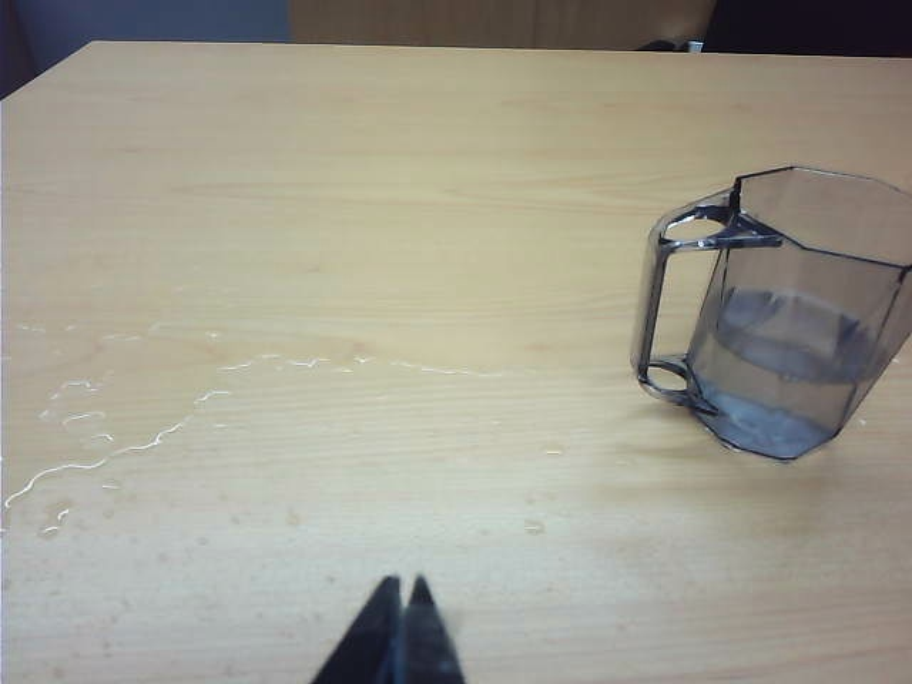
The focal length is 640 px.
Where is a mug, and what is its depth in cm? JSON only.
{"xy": [805, 312], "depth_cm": 22.8}
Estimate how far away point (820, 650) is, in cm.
21.1
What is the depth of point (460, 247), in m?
0.41
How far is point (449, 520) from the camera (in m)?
0.25
